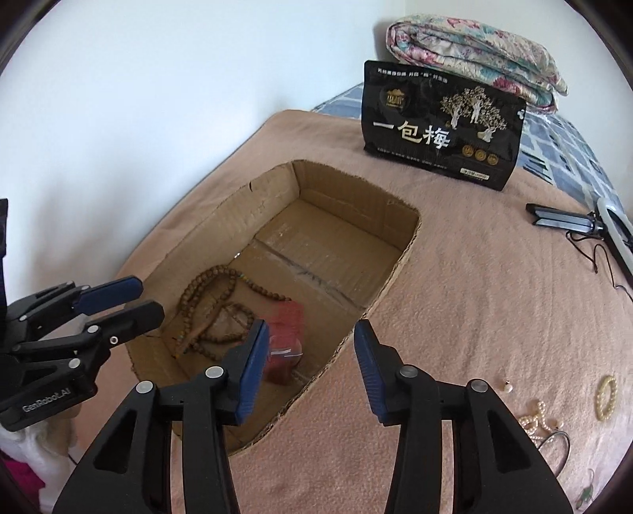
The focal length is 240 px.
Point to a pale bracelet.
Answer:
(607, 397)

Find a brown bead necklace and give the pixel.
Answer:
[210,301]

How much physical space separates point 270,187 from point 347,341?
19.5cm

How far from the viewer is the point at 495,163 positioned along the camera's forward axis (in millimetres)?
247

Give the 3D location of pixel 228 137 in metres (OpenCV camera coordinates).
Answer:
(-0.160, -0.242, 0.407)

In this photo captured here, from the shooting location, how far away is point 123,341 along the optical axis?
10.1 cm

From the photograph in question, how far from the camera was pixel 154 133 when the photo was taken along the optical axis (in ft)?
0.925

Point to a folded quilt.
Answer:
(475, 51)

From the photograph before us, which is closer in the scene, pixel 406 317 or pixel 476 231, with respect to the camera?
pixel 406 317

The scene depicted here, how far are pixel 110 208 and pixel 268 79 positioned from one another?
0.401m

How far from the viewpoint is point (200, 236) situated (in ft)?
0.754

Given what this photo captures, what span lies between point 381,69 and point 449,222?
227mm

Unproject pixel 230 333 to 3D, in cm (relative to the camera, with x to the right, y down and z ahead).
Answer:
(-7.7, 6.7, 21.7)

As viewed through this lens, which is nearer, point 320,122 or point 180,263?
point 180,263

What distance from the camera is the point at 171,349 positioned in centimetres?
21.4

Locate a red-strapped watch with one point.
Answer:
[285,340]

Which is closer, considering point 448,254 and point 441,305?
point 441,305

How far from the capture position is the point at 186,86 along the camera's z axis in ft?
0.925

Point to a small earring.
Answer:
(507, 384)

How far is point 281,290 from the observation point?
236 mm

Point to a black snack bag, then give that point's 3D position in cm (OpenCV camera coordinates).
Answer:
(439, 138), at (17.9, -17.2, 27.3)

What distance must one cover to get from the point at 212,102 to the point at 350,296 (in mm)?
399

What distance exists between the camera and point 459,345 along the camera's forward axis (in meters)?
0.181
